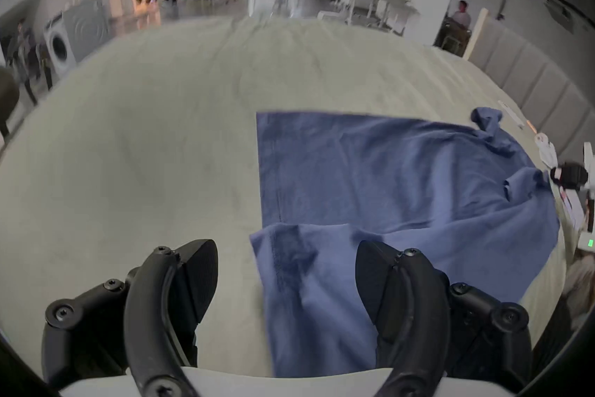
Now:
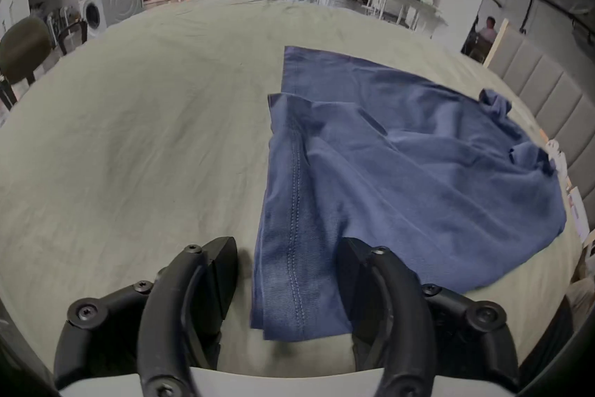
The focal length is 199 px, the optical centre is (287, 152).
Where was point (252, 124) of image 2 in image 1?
[235, 259]
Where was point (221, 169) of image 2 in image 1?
[217, 319]
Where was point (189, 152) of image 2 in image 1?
hidden
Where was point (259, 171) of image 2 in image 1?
[254, 318]
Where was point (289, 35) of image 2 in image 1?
[260, 77]
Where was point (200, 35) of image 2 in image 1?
[158, 93]
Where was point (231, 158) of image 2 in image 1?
[224, 308]
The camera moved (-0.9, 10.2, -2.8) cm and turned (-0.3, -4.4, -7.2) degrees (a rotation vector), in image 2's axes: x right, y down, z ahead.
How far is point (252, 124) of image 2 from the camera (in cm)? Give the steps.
In image 1: (235, 259)
Lens distortion: too large to triangulate
Estimated depth ≈ 17.0 cm
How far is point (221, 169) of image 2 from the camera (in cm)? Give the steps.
In image 1: (217, 319)
Lens distortion: too large to triangulate
Estimated depth ≈ 13.9 cm
